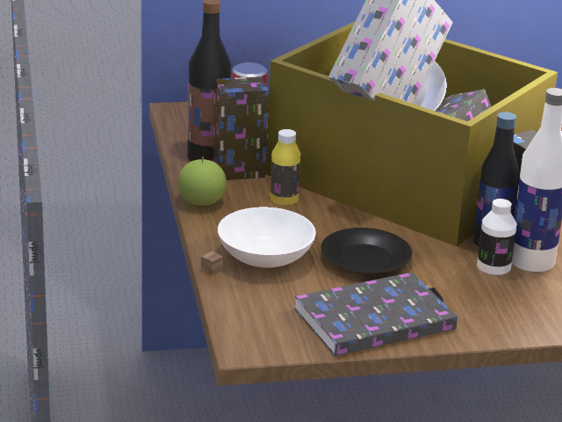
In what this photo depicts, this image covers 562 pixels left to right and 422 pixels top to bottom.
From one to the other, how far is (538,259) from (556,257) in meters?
0.044

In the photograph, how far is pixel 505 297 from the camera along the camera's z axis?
2323 mm

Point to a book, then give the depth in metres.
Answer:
(374, 313), 2.225 metres

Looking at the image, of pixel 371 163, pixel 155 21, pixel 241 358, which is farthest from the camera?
pixel 155 21

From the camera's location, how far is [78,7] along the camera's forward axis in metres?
5.082

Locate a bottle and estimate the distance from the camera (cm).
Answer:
(202, 83), 260.9 cm

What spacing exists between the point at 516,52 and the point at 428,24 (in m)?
0.594

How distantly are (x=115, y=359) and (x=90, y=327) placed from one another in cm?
14.0

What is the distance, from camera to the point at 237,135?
2600 mm

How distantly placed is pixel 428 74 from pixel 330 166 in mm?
248

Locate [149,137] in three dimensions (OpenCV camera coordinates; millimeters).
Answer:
(-266, -149, 3000)

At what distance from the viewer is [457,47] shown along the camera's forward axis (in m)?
2.663

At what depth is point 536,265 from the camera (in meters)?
2.392

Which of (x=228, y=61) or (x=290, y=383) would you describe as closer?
(x=228, y=61)

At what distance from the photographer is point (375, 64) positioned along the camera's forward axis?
2430mm

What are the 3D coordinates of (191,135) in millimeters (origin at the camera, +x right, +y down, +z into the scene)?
(-161, -136, 2671)

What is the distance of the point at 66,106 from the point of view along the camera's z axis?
4357mm

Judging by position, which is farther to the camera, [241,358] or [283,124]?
[283,124]

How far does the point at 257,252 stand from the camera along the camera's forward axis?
240.6 centimetres
